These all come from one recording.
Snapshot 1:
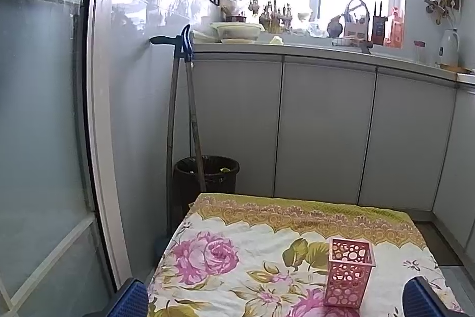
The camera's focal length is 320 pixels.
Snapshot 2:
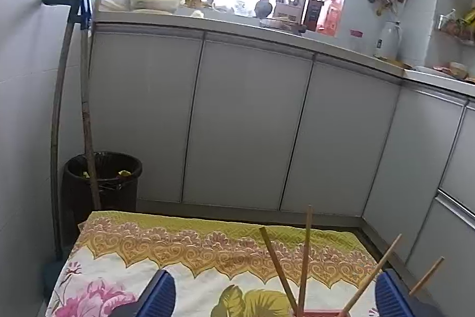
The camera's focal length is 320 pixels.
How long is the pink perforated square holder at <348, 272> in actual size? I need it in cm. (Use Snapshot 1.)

Roughly 12.5 cm.

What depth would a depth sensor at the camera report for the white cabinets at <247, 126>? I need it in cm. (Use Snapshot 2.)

Roughly 113.1 cm.

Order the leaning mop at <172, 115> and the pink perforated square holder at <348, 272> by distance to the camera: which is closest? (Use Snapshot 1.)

The pink perforated square holder.

